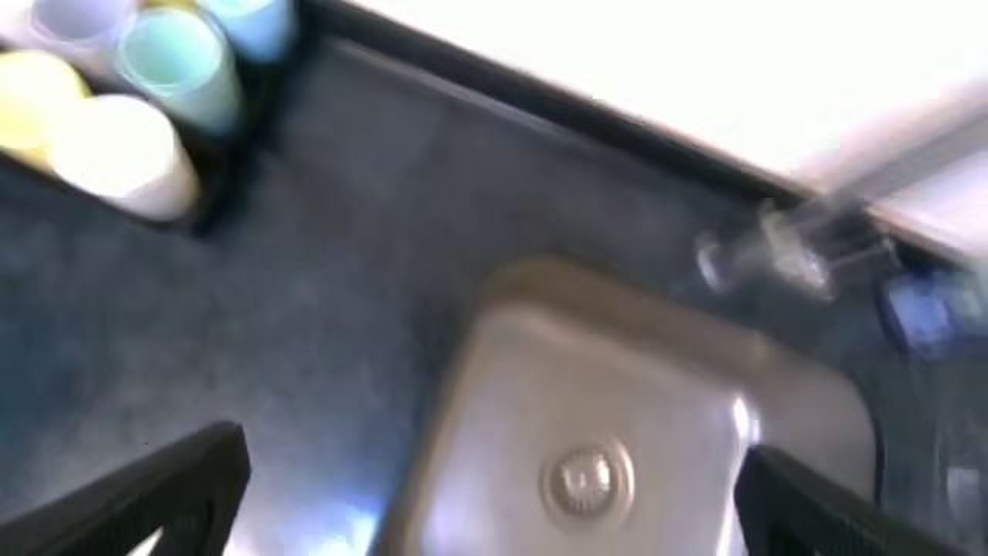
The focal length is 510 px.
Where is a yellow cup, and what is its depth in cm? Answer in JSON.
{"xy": [42, 87], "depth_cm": 38.2}
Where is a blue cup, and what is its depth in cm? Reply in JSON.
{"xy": [173, 59], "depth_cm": 41.7}
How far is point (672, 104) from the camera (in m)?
0.46
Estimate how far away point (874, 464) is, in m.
0.48
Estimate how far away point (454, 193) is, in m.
0.49
